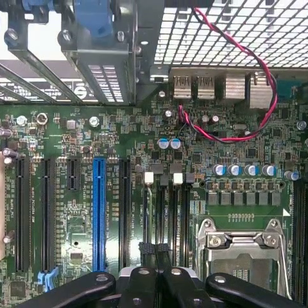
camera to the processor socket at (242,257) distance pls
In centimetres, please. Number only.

20.8

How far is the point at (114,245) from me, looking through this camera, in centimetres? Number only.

20.4

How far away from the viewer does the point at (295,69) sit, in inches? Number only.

7.0

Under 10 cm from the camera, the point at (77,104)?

no

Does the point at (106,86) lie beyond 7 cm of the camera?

yes

